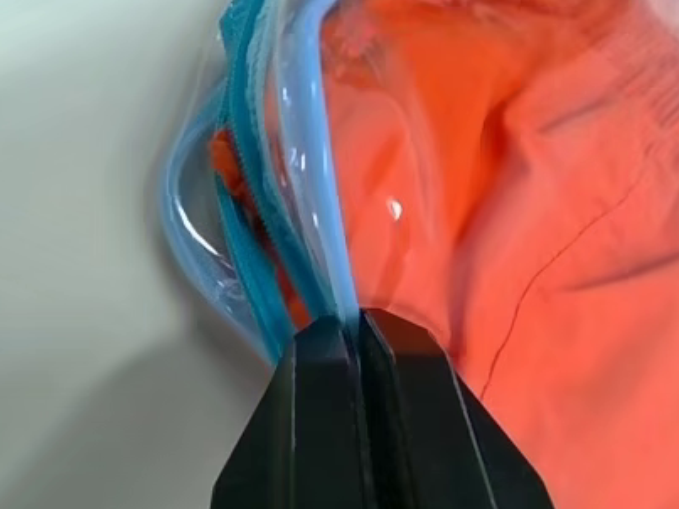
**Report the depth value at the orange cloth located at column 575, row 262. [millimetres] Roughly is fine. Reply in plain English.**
The distance from the camera to the orange cloth located at column 575, row 262 is 147 mm.

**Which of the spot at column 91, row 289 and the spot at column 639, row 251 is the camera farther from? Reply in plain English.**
Between the spot at column 91, row 289 and the spot at column 639, row 251, the object deeper in the scene is the spot at column 639, row 251.

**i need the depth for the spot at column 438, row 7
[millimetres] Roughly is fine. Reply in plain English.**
Judging by eye, the spot at column 438, row 7 is 146 mm from the camera.

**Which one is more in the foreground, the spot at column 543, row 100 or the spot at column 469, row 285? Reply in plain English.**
Checking the spot at column 543, row 100 against the spot at column 469, row 285, the one with less depth is the spot at column 469, row 285.

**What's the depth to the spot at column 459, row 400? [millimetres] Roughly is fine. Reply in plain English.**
In camera coordinates, the spot at column 459, row 400 has a depth of 71 mm.

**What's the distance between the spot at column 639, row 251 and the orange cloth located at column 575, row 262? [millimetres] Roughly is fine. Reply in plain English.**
The segment joining the spot at column 639, row 251 and the orange cloth located at column 575, row 262 has a length of 28 mm.

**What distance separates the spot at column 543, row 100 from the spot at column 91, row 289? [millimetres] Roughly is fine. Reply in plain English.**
As the crow flies, the spot at column 543, row 100 to the spot at column 91, row 289 is 107 mm.

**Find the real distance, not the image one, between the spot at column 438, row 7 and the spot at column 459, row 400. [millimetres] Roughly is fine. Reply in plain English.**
The direct distance between the spot at column 438, row 7 and the spot at column 459, row 400 works out to 102 mm.

